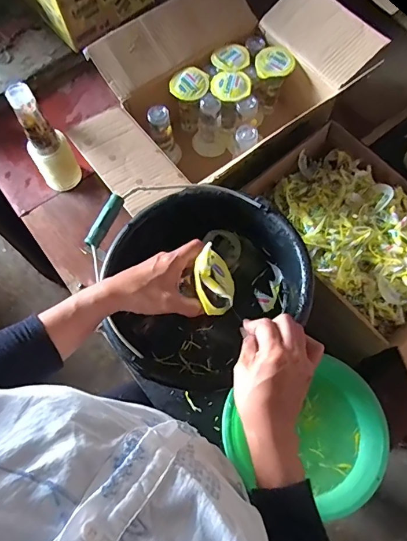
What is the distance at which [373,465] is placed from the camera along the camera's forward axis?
56.7 cm

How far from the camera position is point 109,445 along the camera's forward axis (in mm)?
245

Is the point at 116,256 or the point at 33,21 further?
the point at 33,21

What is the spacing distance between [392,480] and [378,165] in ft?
3.354

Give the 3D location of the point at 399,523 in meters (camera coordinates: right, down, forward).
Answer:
(0.585, 0.758, 1.173)

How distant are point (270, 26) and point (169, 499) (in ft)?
2.856

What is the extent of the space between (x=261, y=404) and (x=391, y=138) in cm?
70.4

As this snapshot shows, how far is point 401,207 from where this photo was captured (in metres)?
0.660

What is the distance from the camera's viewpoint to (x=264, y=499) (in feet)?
1.323

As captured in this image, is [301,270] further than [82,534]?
Yes

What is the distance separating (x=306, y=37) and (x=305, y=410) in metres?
0.705

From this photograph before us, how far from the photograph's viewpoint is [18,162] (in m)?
0.849

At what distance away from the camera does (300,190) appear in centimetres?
68.1

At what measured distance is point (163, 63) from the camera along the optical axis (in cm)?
76.0

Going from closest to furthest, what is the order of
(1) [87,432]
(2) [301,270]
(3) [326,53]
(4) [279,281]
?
1. (1) [87,432]
2. (2) [301,270]
3. (4) [279,281]
4. (3) [326,53]

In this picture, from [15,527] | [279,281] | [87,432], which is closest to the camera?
[15,527]

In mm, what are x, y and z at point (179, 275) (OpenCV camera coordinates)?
(-28, 6, 451)

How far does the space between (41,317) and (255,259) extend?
0.322 metres

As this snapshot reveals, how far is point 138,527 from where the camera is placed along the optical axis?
213 mm

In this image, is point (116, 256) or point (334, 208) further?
point (334, 208)

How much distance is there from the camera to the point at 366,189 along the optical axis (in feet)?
2.208

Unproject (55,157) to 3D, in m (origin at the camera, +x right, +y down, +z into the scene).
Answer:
(-0.289, -0.220, 0.765)

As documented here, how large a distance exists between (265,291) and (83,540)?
43.5 centimetres
